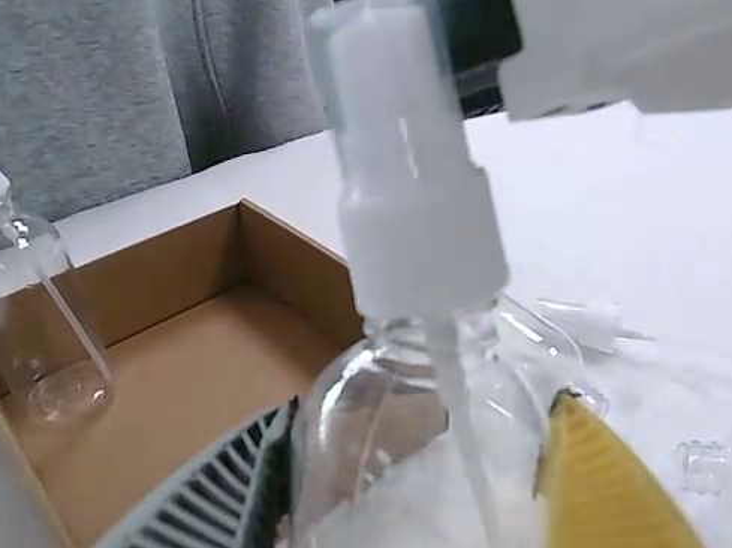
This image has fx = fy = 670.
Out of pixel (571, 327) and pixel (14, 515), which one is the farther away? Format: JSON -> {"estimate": "pixel (571, 327)"}
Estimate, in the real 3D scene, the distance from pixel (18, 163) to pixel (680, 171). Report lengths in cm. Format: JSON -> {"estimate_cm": 48.0}
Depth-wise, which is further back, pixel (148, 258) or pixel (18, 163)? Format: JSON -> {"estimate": "pixel (18, 163)"}
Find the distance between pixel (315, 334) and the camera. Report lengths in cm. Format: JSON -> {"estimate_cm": 37.9}
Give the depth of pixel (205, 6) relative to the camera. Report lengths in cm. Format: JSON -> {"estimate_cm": 52.9}
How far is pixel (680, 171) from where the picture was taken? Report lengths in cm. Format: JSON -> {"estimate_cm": 50.6}
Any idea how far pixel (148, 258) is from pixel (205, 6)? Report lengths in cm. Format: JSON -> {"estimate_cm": 25.0}
